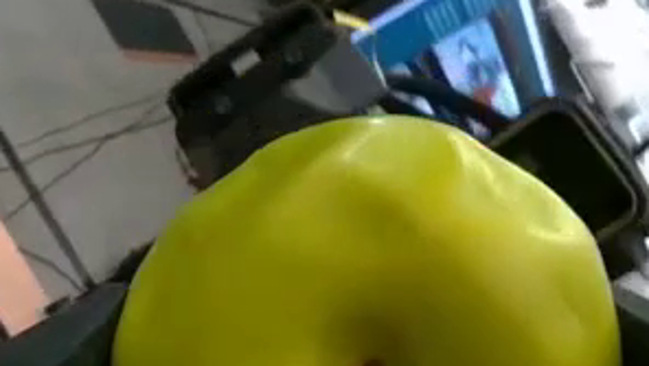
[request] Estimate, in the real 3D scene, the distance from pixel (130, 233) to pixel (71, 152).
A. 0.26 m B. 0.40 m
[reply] B
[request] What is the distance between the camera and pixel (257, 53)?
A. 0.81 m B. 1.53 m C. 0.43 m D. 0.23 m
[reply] D
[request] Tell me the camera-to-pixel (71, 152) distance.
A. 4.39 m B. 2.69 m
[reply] B
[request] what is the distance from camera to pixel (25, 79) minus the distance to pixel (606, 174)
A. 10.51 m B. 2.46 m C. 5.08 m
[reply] B
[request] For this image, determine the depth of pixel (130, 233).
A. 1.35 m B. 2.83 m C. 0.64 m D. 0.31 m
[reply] B
